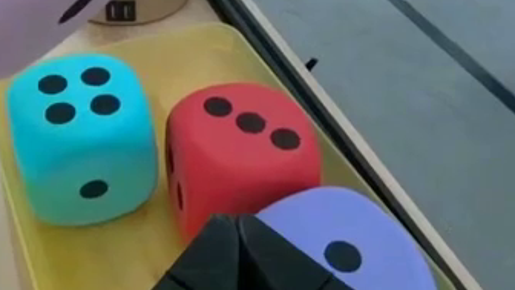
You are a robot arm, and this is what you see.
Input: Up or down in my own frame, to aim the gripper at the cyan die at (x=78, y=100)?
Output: down
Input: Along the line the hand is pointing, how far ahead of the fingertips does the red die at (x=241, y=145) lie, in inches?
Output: 6.3 in
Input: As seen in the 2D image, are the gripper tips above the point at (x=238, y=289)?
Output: yep
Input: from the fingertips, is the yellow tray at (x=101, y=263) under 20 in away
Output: yep
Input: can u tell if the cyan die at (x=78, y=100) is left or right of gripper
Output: left
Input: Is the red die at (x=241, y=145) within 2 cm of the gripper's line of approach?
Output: nope
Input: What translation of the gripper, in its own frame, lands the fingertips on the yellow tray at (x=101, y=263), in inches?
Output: 2.5 in to the left, then 4.8 in down, then 6.7 in forward
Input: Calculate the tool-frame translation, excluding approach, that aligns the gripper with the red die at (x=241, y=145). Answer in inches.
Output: 0.7 in to the right, then 1.6 in down
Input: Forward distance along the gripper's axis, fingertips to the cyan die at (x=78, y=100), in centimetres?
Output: 18.3 cm
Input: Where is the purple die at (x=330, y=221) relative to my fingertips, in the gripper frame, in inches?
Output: 2.3 in to the right, then 2.5 in down, then 4.7 in forward
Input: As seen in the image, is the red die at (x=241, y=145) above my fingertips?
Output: yep
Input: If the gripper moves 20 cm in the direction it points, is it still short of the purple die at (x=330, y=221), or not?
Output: nope
